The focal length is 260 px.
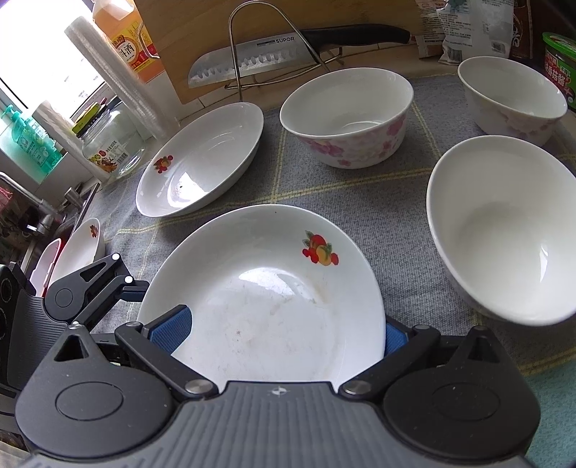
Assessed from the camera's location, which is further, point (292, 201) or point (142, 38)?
point (142, 38)

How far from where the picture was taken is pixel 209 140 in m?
0.325

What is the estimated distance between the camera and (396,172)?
0.620 ft

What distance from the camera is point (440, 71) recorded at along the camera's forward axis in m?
0.232

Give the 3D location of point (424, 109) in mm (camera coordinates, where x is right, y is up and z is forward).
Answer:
(144, 134, 210)

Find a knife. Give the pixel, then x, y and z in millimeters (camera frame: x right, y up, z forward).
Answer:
(259,61), at (-23, 227, 274)

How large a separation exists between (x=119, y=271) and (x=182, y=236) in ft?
0.249

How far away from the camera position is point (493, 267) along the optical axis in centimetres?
12.0

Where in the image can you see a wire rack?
[252,43]

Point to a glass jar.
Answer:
[112,144]

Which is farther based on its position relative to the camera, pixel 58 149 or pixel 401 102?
pixel 58 149

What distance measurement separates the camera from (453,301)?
12.9 centimetres

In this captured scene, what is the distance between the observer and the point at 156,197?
0.295 m

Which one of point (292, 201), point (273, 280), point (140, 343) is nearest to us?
point (140, 343)

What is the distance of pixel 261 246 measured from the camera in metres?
0.170

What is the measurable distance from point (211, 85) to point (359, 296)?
33.7 centimetres

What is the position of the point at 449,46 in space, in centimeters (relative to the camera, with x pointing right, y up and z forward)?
(21.6, 25.2, 21.4)

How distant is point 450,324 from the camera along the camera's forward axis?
4.86 inches

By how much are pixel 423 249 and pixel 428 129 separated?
0.123 meters

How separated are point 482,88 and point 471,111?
3.7cm
